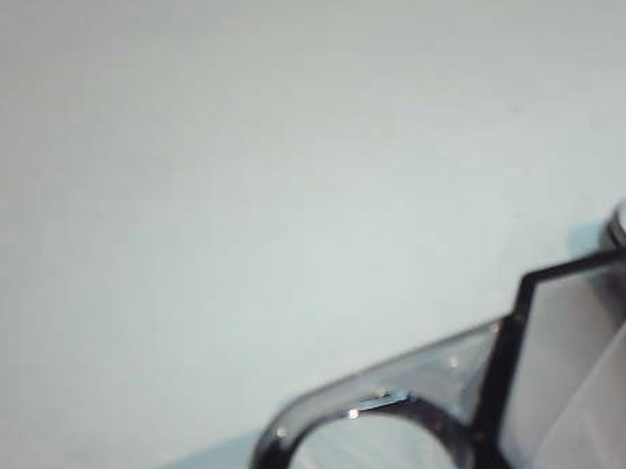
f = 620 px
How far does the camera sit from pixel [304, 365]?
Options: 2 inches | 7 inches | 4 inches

7 inches

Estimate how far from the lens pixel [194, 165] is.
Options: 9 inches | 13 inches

9 inches

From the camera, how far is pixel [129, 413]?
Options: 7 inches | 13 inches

7 inches

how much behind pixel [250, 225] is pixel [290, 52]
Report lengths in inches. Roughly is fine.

2 inches.

